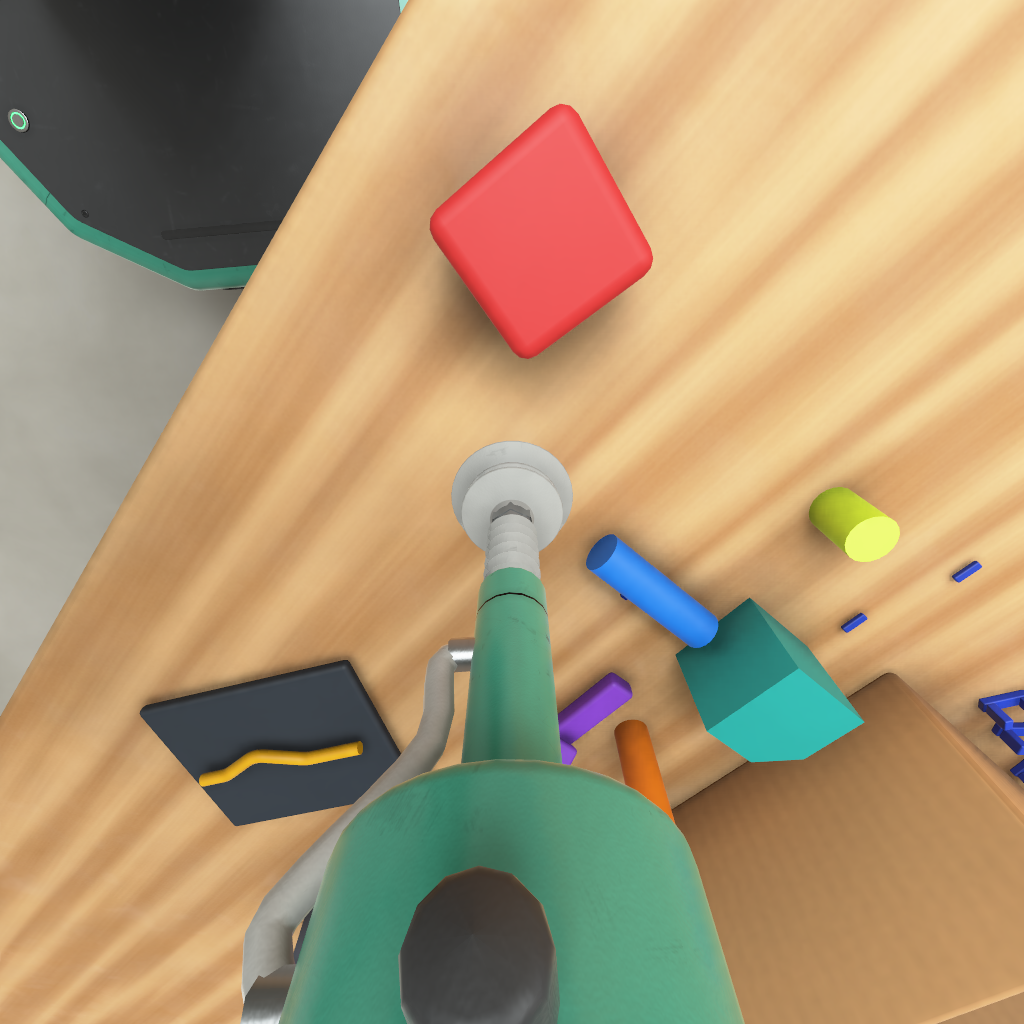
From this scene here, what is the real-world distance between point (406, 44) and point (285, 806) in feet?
1.399

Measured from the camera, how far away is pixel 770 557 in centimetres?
27.7

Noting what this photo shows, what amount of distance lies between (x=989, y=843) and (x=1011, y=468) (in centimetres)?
17.6

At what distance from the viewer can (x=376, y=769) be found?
340 mm

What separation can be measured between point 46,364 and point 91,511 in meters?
0.306

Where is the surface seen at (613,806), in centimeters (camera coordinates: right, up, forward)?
(1.2, -3.5, 6.0)

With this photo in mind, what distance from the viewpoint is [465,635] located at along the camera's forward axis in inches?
11.81

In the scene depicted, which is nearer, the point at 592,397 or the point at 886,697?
the point at 592,397

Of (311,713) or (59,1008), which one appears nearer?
(311,713)

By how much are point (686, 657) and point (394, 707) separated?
0.598 ft

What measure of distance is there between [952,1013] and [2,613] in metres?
1.701

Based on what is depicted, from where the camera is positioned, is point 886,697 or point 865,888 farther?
point 886,697

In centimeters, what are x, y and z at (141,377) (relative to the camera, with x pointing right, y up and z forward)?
(-69.3, 25.2, 96.2)

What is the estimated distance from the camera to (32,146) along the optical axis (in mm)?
596

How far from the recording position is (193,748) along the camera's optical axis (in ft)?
1.084

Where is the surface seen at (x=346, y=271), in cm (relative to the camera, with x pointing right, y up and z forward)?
(-6.8, 10.0, 21.3)

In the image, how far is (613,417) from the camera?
0.241 meters

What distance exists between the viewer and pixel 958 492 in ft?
0.852

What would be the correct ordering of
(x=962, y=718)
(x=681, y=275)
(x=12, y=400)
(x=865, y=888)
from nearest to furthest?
1. (x=681, y=275)
2. (x=865, y=888)
3. (x=962, y=718)
4. (x=12, y=400)

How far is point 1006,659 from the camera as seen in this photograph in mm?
310

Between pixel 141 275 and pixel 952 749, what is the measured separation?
118.7cm

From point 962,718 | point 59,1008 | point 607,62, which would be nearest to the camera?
point 607,62

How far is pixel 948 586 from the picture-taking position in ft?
0.937
